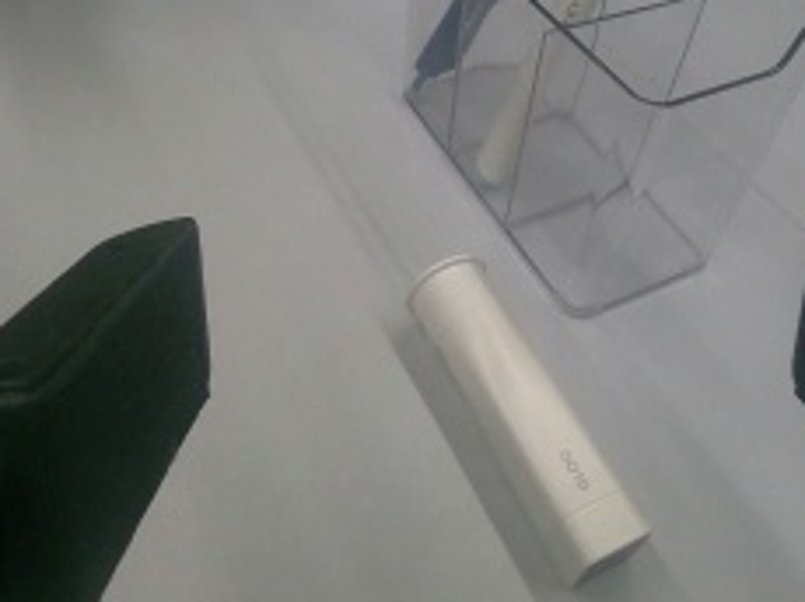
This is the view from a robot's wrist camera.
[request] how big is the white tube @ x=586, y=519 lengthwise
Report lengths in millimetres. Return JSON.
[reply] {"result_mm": 86}
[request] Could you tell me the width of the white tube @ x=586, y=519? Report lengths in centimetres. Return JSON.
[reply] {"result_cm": 2.2}
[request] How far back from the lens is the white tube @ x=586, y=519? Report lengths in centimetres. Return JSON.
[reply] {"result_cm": 17.6}
